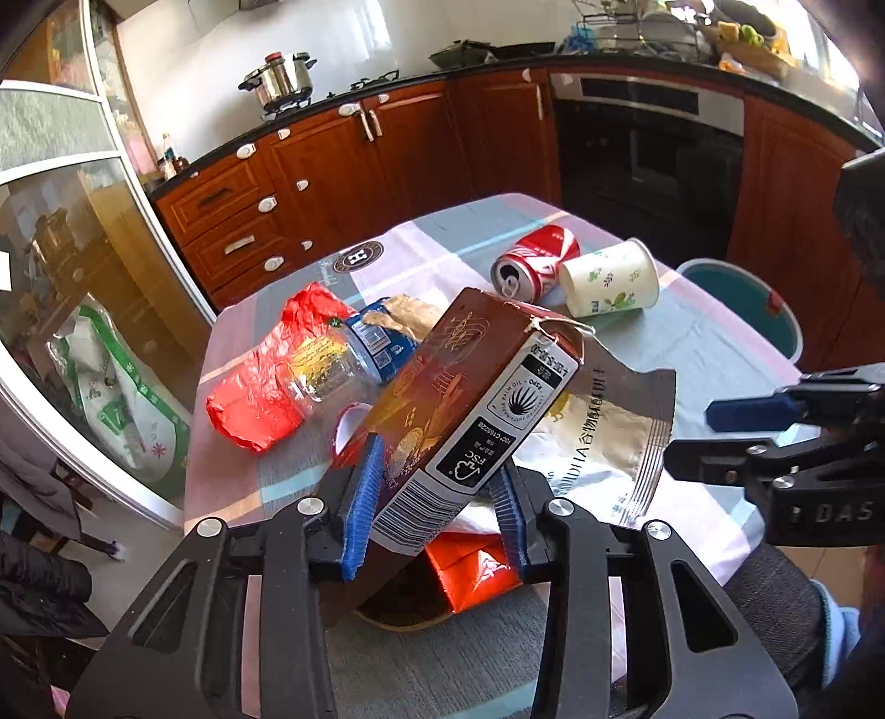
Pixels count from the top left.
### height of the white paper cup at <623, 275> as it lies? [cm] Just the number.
6

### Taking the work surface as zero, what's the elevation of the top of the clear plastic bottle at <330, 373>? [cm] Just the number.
6

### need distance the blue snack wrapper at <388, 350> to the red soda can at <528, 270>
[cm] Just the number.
15

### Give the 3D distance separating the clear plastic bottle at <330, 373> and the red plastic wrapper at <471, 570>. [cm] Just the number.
18

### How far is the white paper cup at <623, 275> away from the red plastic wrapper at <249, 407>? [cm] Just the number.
33

